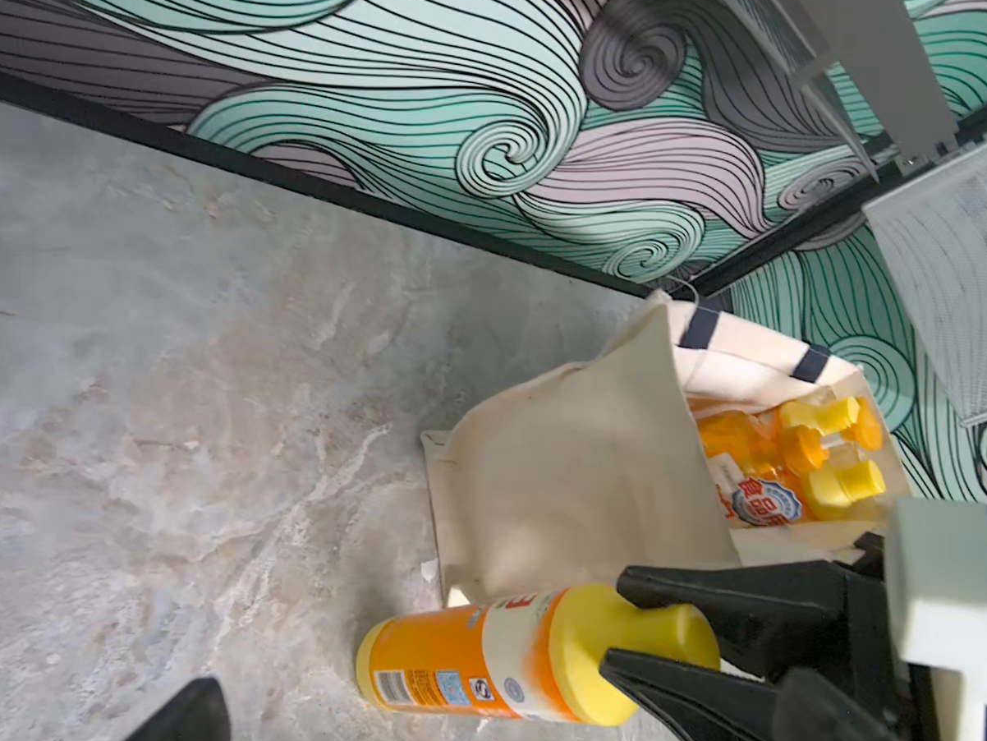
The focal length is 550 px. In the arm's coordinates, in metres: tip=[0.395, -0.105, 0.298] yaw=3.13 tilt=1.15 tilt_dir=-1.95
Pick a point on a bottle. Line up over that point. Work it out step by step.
Bottle: at (508, 658)
Where the gripper would land: (145, 724)
Offset right in the picture ≈ 0.116 m
Offset up in the picture ≈ 0.024 m
Picture right, in the arm's axes = (cos(yaw), sin(yaw)) = (cos(3.13), sin(3.13)) = (-1.000, 0.012)
Picture up, in the arm's axes = (-sin(yaw), cos(yaw)) = (-0.012, -1.000)
Move = offset right × picture right + offset up × picture up = 0.116 × (-1.000, 0.012) + 0.024 × (-0.012, -1.000) = (-0.116, -0.023) m
New position = tip + move = (0.395, -0.105) + (-0.116, -0.023) = (0.279, -0.128) m
Length of the move = √((-0.116)² + (-0.023)²) = 0.118 m
Lined up to begin with (within 0.02 m)? 0.118 ≥ 0.02, so no
